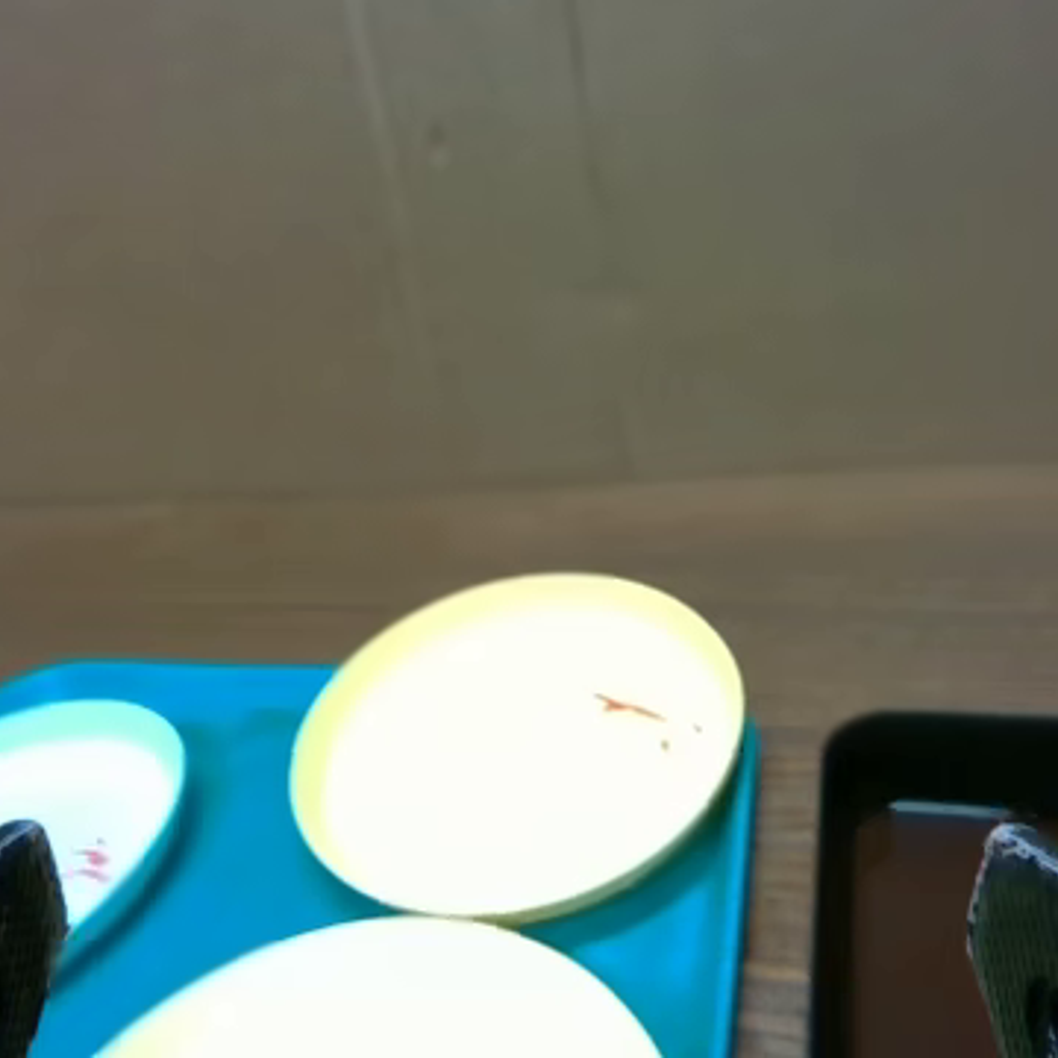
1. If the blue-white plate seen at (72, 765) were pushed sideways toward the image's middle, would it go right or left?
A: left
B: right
B: right
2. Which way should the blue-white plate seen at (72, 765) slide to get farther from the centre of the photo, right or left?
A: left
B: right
A: left
